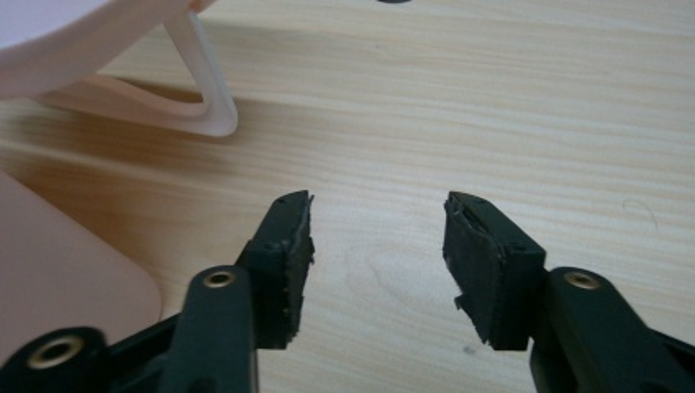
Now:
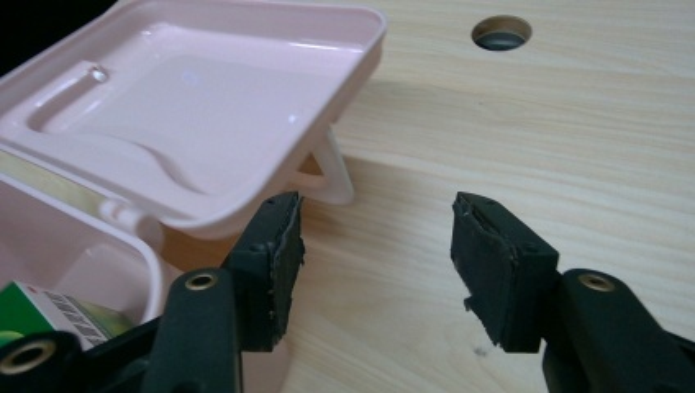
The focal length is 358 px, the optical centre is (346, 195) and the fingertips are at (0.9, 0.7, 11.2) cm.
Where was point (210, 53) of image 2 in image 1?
out of view
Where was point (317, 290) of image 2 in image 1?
[199, 231]
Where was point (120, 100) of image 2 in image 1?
out of view
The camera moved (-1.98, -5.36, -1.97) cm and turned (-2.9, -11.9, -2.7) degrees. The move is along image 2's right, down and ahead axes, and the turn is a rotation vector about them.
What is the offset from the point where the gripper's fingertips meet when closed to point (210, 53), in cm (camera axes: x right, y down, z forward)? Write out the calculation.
Same point in image 1: out of view, so can't triangulate
Estimated depth ~ 24.5 cm
Right of the camera ~ -9.4 cm
Down from the camera ~ -9.9 cm
From the fingertips = (right, down, depth) - fingertips = (-9.4, -9.9, 24.5) - (0.9, 0.7, 11.2) = (-10.3, -10.6, 13.3) cm
Between the fingers? no
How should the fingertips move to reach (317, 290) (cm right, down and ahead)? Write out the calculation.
Same point in image 1: (199, 231)
Lens distortion: small
With the camera's turn undone = (199, 231) rotated by (2.9, 11.9, 2.7) degrees = (279, 206)
Shift in y = 206 - 290 = -84 px
Pixels from centre = 206 - 195 = 11 px
Depth = (focal length * move down - pixels from centre * move ahead) / shift = (358 * (-5.36) - 11 * (-1.97)) / (-84) = (-1918.88 - (-21.67)) / (-84) = -1897.21 / (-84) = 22.6 cm
Right of the camera = (x - centre x) * depth / focal length = (317 - 346) * 22.6 / 358 = -1.8 cm
Down from the camera = (y - centre y) * depth / focal length = (290 - 195) * 22.6 / 358 = 6.0 cm
From the fingertips = (right, down, depth) - fingertips = (-1.8, 6.0, 22.6) - (0.9, 0.7, 11.2) = (-2.7, 5.3, 11.4) cm
Between the fingers? no
